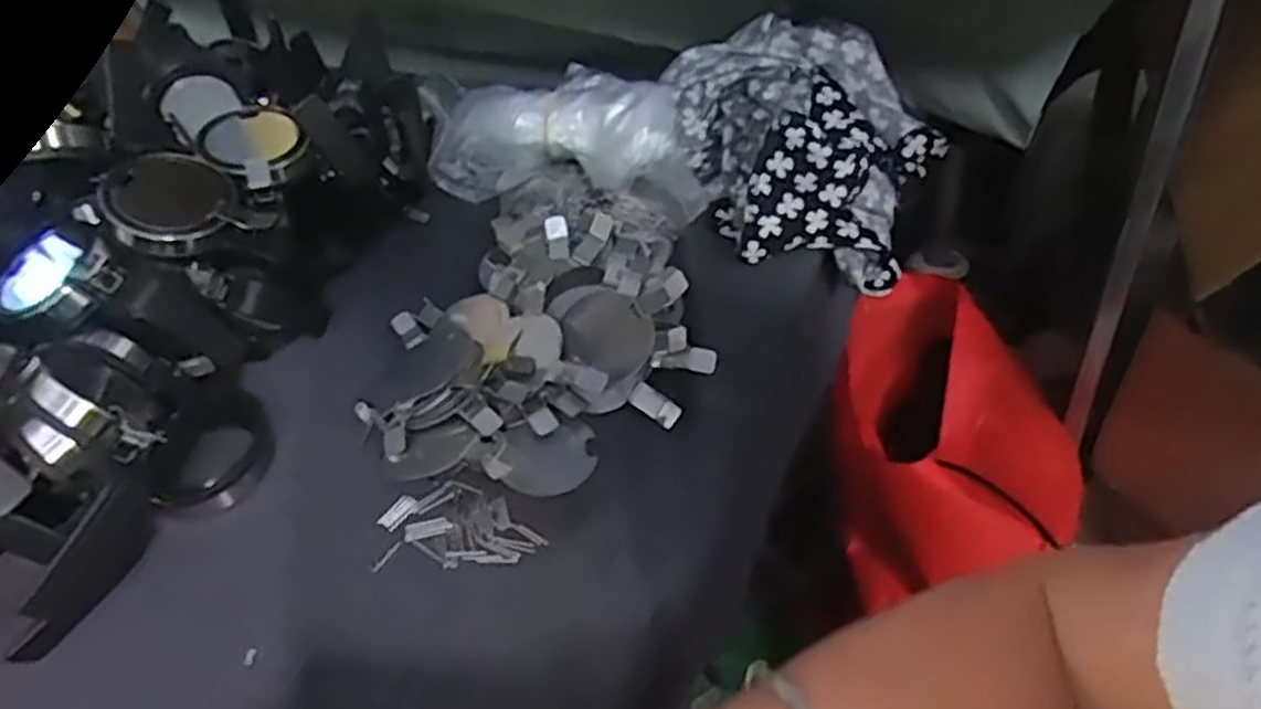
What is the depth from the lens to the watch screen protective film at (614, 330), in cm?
49.6
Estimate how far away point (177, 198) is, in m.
0.494
